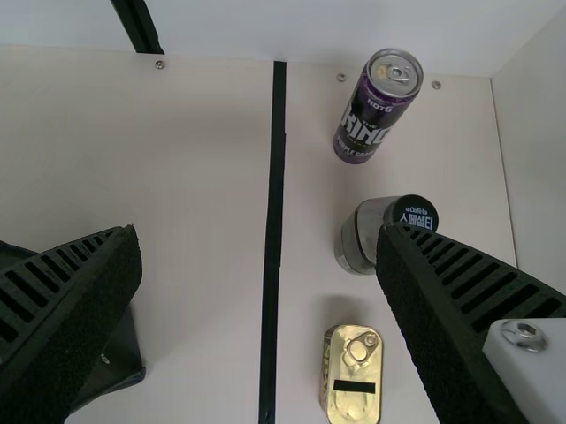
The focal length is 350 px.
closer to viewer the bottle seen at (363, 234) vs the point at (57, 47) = the bottle seen at (363, 234)
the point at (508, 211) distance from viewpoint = 0.46 metres
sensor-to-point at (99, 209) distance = 0.42 metres
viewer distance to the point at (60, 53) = 0.48 metres
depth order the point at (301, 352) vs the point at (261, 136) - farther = the point at (261, 136)
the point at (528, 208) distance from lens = 0.43 metres
